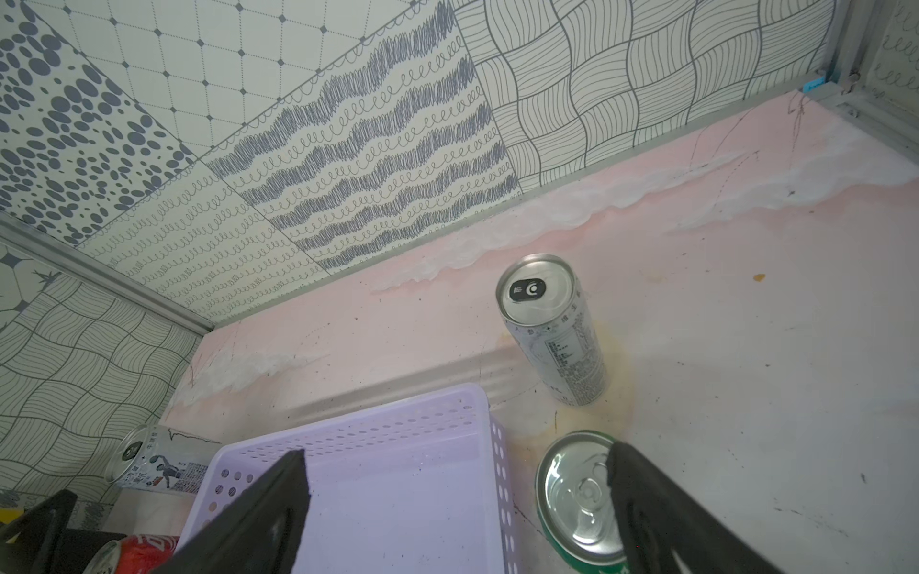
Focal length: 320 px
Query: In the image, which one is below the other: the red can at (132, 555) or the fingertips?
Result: The red can at (132, 555)
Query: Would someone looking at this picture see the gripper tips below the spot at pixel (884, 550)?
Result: No
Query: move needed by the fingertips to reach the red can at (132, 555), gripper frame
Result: Left: 31.3 cm, down: 27.2 cm, forward: 10.2 cm
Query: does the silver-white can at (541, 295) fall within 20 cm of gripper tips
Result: Yes
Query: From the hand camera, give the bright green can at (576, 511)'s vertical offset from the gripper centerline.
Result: Down: 8.5 cm
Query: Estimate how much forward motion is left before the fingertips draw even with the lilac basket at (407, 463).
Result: 16.3 cm
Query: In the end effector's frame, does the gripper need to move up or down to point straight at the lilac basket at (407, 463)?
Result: Down
